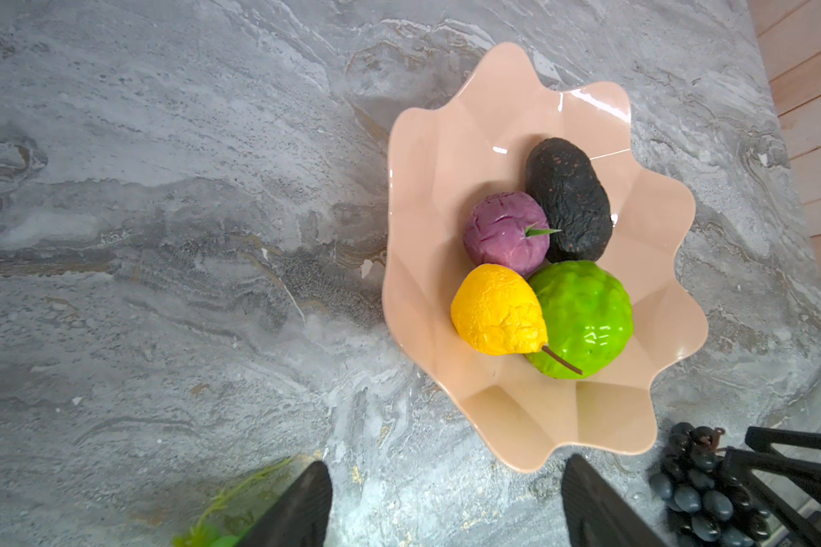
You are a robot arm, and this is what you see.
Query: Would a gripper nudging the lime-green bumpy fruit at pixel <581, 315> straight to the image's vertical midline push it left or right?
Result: left
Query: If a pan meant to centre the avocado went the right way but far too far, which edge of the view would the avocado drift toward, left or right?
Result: left
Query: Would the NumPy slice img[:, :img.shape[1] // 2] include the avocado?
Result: no
